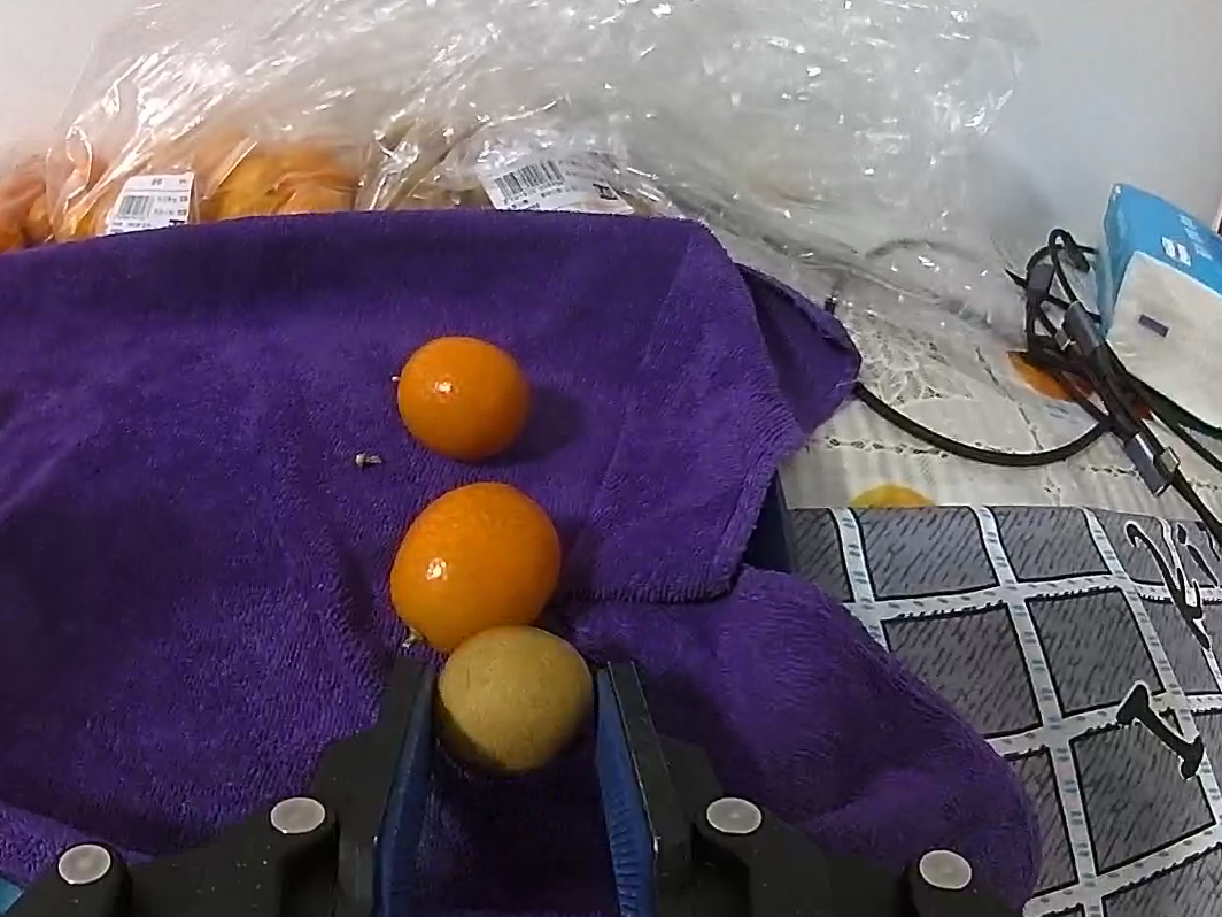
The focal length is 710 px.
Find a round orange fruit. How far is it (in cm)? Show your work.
Pixel: (478, 562)
Endpoints: (391, 593), (556, 533)
Size in the image = √((556 - 391)² + (593 - 533)²) = 176 px
True size ≈ 3.4 cm
Distance from the camera = focal length × true size / size in the image = 710 × 3.4 / 176 = 13.7 cm
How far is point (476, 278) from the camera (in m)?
0.217
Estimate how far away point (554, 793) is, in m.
0.122
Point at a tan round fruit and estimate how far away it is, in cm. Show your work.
Pixel: (516, 692)
Endpoints: (515, 626), (515, 773)
Size in the image = 773 - 626 = 147 px
True size ≈ 2.4 cm
Distance from the camera = focal length × true size / size in the image = 710 × 2.4 / 147 = 11.6 cm
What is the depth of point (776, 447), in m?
0.139
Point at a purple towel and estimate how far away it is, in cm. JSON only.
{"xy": [114, 619], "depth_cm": 15.0}
